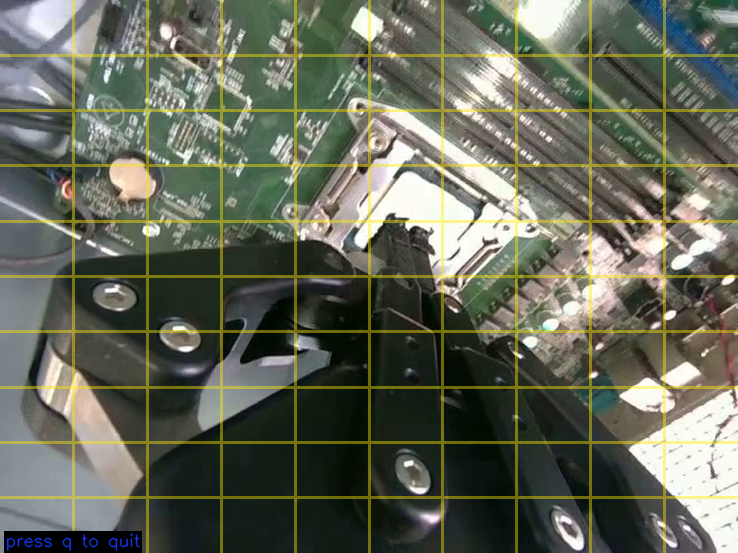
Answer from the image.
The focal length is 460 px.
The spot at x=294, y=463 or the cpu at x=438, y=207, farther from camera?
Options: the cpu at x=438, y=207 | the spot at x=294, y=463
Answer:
the cpu at x=438, y=207
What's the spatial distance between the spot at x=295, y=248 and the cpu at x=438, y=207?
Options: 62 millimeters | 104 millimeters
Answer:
104 millimeters
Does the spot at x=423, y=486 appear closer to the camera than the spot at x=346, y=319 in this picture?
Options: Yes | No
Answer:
Yes
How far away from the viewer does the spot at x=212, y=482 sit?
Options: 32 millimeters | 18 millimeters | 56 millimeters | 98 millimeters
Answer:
56 millimeters
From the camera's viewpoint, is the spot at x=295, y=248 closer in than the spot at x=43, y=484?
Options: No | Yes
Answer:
Yes
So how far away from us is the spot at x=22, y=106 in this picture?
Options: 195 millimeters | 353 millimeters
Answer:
195 millimeters
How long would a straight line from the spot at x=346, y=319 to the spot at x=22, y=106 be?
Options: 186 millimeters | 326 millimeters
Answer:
186 millimeters
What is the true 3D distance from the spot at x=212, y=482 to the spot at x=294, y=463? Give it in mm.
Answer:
12 millimeters
